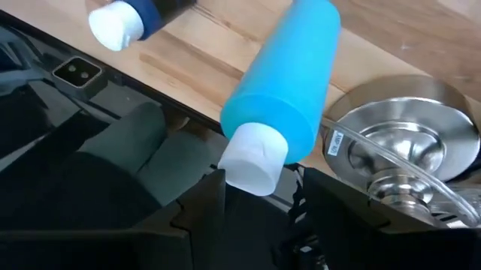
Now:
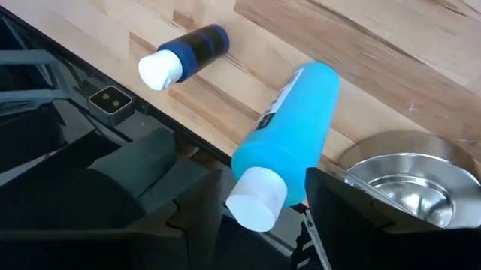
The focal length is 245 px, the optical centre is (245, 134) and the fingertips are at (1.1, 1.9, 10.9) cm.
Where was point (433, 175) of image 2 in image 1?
[425, 118]
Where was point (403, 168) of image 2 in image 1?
[395, 114]
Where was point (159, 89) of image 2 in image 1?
[119, 49]
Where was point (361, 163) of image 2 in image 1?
[351, 113]
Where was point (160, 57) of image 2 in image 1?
[113, 9]
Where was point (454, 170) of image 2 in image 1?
[446, 111]
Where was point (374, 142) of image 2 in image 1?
[365, 90]
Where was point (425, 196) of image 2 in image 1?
[416, 142]
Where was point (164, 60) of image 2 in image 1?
[119, 13]
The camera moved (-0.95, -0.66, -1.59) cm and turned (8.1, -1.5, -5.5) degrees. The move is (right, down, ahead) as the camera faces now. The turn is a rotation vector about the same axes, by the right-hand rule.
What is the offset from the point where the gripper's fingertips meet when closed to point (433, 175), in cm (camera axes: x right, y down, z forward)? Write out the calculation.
Match in image 1: (425, 118)
Lens distortion: small
With the camera's turn undone = (425, 118) rotated by (-8.1, 1.5, 5.5) degrees = (435, 171)
Disparity in y = 171 - 175 = -4 px, too small to triangulate
Depth by eye ≈ 20.1 cm
Right of the camera ≈ 15.6 cm
Down from the camera ≈ 3.4 cm
Offset = (right, down, depth) - fingertips = (15.6, 3.4, 20.1) - (1.1, 1.9, 10.9) = (14.5, 1.5, 9.2) cm
Is that point where the fingertips would close? no
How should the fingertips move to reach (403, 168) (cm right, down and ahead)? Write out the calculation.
Match in image 1: (395, 114)
Lens distortion: small
With the camera's turn undone = (395, 114) rotated by (-8.1, 1.5, 5.5) degrees = (404, 164)
Disparity in y = 164 - 168 = -4 px, too small to triangulate
Depth by eye ≈ 20.8 cm
Right of the camera ≈ 13.6 cm
Down from the camera ≈ 2.9 cm
Offset = (right, down, depth) - fingertips = (13.6, 2.9, 20.8) - (1.1, 1.9, 10.9) = (12.5, 1.0, 9.9) cm
Is that point where the fingertips would close? no
